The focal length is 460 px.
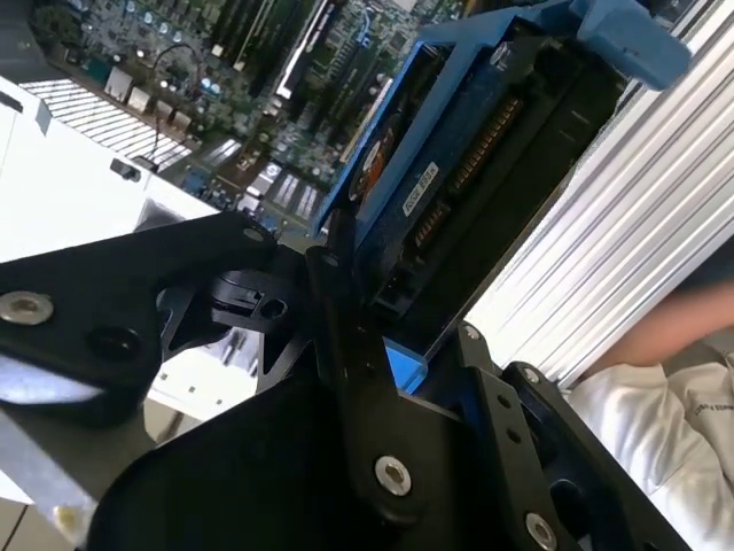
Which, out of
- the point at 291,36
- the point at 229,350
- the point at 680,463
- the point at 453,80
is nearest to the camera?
the point at 453,80

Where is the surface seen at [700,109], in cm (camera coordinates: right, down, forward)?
(32.0, -15.9, 43.1)

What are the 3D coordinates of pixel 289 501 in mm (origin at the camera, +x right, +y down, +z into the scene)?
(-11, 32, 63)

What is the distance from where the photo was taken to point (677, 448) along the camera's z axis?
0.62 metres

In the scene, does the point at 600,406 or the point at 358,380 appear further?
the point at 600,406

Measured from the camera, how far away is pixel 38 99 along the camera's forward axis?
0.29 metres

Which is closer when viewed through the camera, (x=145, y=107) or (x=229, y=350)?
(x=145, y=107)

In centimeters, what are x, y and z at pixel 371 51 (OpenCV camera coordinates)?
(0.4, -19.6, 39.5)

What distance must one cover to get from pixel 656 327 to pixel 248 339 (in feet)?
1.97

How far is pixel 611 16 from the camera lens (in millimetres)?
87

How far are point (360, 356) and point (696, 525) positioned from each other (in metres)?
0.73

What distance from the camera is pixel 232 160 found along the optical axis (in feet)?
1.24

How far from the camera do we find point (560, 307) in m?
0.54

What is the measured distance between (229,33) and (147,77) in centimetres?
8.6

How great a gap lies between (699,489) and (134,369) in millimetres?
757

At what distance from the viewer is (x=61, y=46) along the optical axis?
39.0cm

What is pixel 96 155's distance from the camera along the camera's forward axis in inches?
11.43

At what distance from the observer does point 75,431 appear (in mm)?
62

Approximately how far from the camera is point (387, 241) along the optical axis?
121mm

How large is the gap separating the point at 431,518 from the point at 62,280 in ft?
0.22

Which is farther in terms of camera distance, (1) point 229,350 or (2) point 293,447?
(1) point 229,350

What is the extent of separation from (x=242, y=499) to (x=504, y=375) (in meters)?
0.08

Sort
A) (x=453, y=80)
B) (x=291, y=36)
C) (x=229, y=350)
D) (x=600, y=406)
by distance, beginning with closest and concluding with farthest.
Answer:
1. (x=453, y=80)
2. (x=291, y=36)
3. (x=229, y=350)
4. (x=600, y=406)
